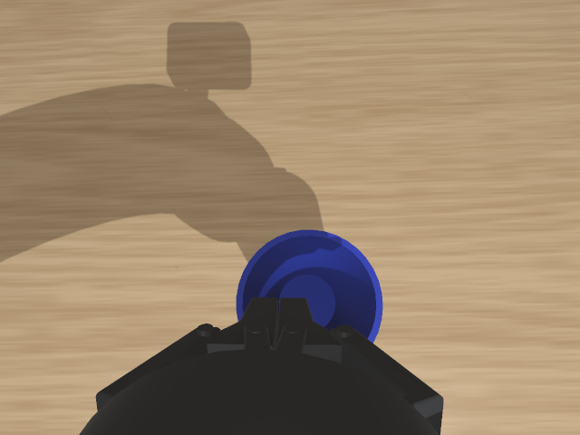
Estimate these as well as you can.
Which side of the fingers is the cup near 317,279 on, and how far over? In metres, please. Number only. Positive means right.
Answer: 0.023
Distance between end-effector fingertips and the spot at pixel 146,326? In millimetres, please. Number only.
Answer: 170
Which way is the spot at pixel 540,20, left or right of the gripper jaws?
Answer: right
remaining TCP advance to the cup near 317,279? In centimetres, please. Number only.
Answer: 12.6
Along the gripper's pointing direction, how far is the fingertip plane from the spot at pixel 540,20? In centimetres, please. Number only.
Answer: 22.3
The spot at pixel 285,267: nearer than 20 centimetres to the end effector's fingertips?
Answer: Yes.
